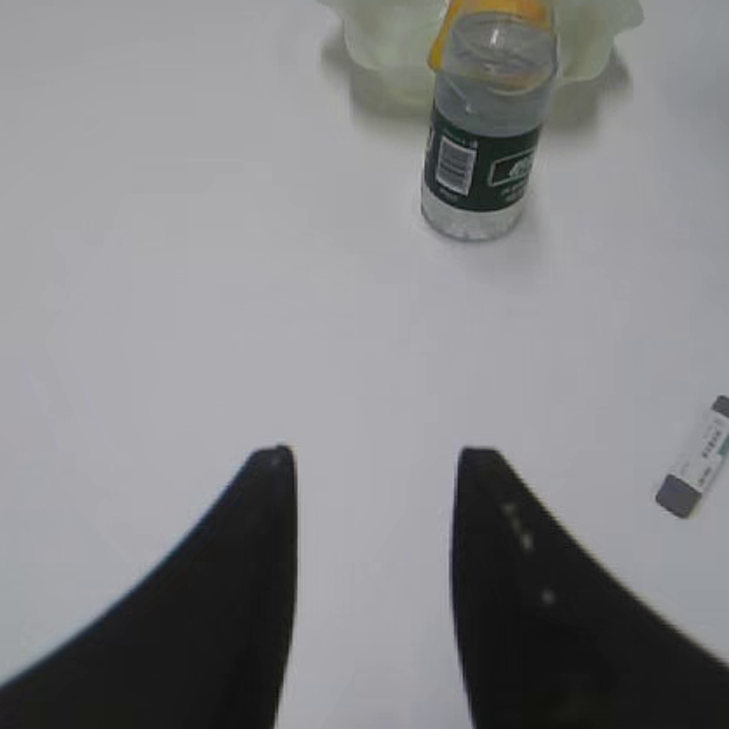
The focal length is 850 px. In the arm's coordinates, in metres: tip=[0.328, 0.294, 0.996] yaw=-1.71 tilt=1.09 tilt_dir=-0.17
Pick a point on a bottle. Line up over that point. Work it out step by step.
Bottle: pixel (493, 87)
Spot straight below the gripper: below the picture
Error right in the picture: about 0.068 m
Error up in the picture: about 0.284 m
Picture right, in the arm's axes = (cos(yaw), sin(yaw)) = (cos(-1.71), sin(-1.71)) = (-0.139, -0.990)
Picture up, in the arm's axes = (-sin(yaw), cos(yaw)) = (0.990, -0.139)
Move = error right * picture right + error up * picture up = 0.068 * (-0.139, -0.990) + 0.284 * (0.990, -0.139) = (0.272, -0.107) m
Target = tip + move = (0.328, 0.294) + (0.272, -0.107) = (0.600, 0.187) m
Length of the move = sqrt(0.272^2 + (-0.107)^2) = 0.292 m
Lined up to begin with (within 0.02 m)? 0.292 >= 0.02, so no
